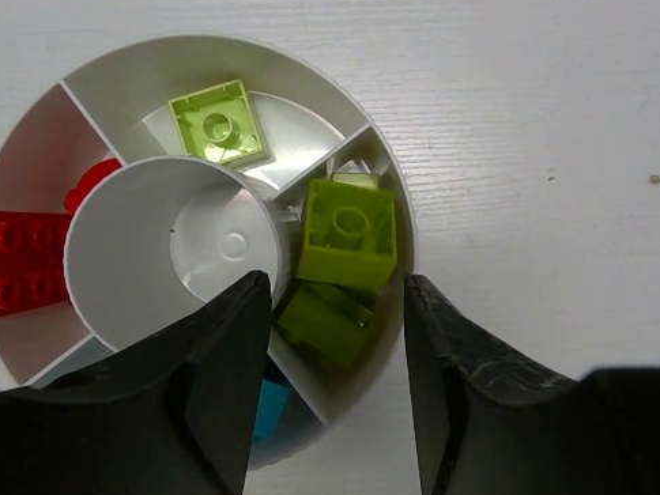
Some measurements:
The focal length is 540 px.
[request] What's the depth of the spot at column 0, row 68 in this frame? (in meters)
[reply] The camera is 0.270 meters from the spot at column 0, row 68.
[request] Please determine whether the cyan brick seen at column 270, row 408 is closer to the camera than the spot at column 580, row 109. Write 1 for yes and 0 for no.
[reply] 1
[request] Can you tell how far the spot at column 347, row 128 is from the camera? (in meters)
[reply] That's 0.192 meters.
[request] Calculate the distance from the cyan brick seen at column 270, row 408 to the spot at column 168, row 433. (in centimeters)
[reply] Around 11.2 centimeters, point to point.
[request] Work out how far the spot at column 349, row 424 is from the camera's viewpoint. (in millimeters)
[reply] It's 277 millimeters away.
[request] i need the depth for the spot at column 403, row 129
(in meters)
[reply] Looks like 0.268 meters.
